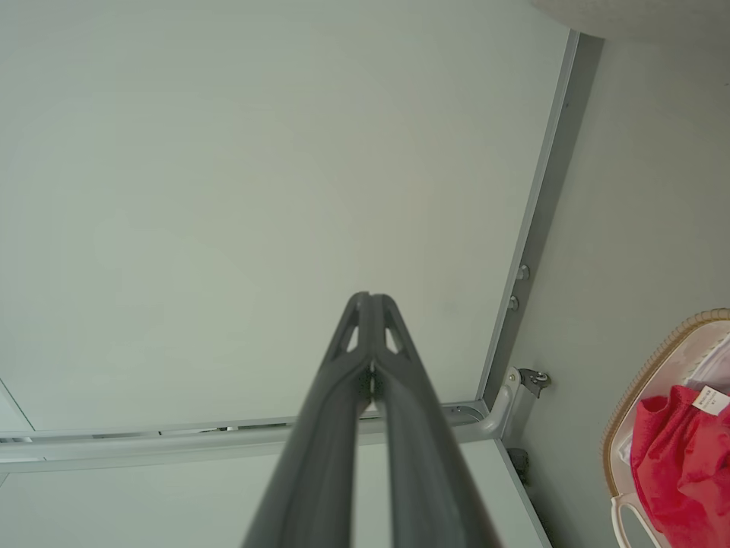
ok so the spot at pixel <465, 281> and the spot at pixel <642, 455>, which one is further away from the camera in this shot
the spot at pixel <465, 281>
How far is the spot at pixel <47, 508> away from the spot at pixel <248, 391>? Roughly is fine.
45 cm
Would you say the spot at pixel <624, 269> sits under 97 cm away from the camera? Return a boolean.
true
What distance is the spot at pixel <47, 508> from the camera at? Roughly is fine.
71 cm
